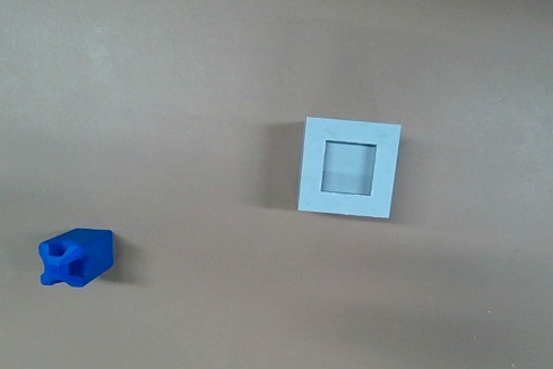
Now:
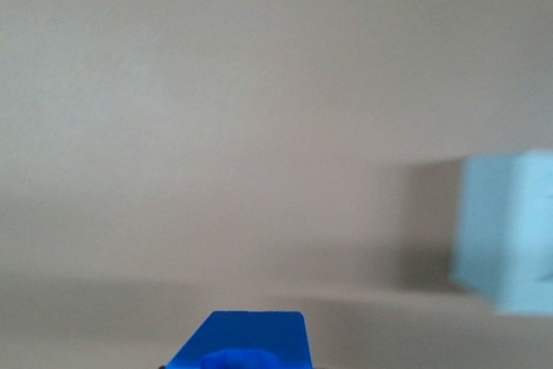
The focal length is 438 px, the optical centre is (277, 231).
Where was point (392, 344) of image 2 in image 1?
[257, 242]
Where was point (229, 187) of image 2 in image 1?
[152, 135]
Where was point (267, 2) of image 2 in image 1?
[177, 16]
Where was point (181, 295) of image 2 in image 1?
[122, 205]
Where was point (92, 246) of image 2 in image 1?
[65, 170]
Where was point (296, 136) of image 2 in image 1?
[195, 103]
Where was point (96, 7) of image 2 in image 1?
[68, 14]
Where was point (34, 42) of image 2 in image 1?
[28, 35]
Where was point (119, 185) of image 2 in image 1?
[82, 131]
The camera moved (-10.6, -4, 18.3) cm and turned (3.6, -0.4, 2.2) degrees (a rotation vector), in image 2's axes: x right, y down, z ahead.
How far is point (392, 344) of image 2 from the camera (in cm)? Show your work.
Same point in image 1: (257, 242)
Lens distortion: small
Without the rotation = (257, 242) rotated by (-3.6, 0.4, -2.2) degrees = (261, 270)
Shift in x = 261 - 392 = -131 px
Pixels from centre = 261 - 277 = -16 px
Depth = (focal length × move right - pixels from centre × move ahead) / shift = (438 × (-10.6) - (-16) × 18.3) / (-131) = (-4642.8 - (-292.8)) / (-131) = -4350 / (-131) = 33.2 cm
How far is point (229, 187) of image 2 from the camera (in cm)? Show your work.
Same point in image 1: (152, 135)
Lens distortion: small
Without the rotation = (152, 135) rotated by (-3.6, 0.4, -2.2) degrees = (154, 168)
Shift in x = 154 - 229 = -75 px
Pixels from centre = 154 - 277 = -123 px
Depth = (focal length × move right - pixels from centre × move ahead) / shift = (438 × (-10.6) - (-123) × 18.3) / (-75) = (-4642.8 - (-2250.9)) / (-75) = -2391.9 / (-75) = 31.9 cm
